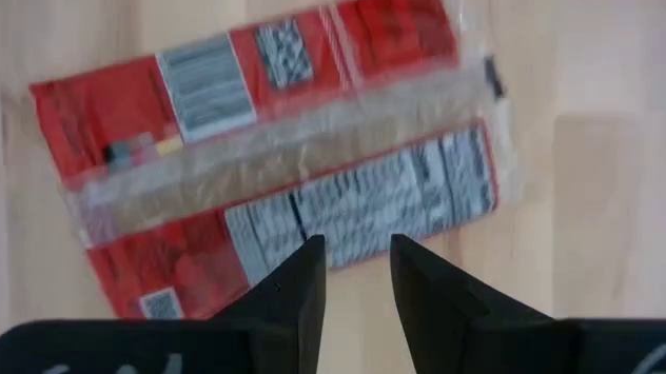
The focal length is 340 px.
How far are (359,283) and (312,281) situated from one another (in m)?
0.09

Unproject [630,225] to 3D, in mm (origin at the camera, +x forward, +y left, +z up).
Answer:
(175, -153, -20)

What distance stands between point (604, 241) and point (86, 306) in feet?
0.81

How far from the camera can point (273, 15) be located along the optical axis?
0.14m

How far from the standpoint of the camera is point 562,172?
0.17 metres

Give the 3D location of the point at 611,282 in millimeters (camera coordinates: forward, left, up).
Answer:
(176, -145, -50)

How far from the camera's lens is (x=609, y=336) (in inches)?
1.35

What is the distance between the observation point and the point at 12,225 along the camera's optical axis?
0.447 ft

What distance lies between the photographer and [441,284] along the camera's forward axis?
2.78 inches

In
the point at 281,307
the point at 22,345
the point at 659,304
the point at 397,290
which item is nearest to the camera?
the point at 22,345

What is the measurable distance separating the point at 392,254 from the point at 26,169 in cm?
14.9

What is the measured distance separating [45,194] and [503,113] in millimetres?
201

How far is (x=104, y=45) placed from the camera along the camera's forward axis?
135mm

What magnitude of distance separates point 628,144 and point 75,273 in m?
0.26

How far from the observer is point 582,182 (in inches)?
6.66

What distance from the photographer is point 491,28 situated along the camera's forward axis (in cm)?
15.6

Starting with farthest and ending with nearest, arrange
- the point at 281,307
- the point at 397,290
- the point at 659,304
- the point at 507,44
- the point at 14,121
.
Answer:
the point at 659,304 → the point at 507,44 → the point at 14,121 → the point at 397,290 → the point at 281,307

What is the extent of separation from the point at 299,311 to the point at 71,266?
0.13 m

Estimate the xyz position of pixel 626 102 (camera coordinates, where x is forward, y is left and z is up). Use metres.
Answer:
(0.168, -0.145, 0.042)

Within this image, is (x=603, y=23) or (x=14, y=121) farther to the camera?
(x=603, y=23)

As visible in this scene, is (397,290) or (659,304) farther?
(659,304)

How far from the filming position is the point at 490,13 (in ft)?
0.51

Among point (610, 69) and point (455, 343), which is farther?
point (610, 69)
